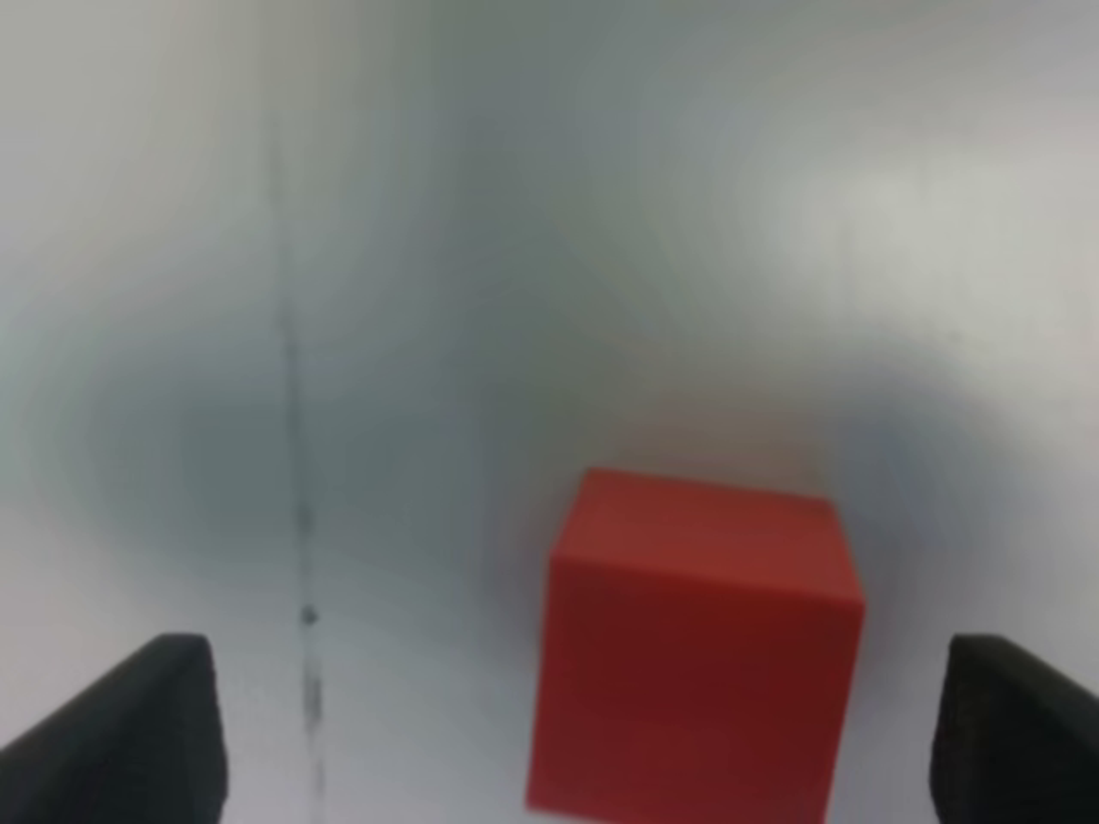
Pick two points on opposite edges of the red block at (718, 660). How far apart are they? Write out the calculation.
True size ≈ 4.5 cm
Edge pixels: (545, 637), (850, 679)
Size in the image = sqrt((850 - 545)^2 + (679 - 637)^2) = 308 px
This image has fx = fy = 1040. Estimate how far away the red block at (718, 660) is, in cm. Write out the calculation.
Depth = focal length * true size / size in the image = 1040 * 4.5 / 308 = 15.2 cm
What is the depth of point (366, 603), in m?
0.20
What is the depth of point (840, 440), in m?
0.17
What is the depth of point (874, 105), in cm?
15.3
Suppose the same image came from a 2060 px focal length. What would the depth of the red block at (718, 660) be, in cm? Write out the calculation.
Depth = focal length * true size / size in the image = 2060 * 4.5 / 308 = 30.1 cm
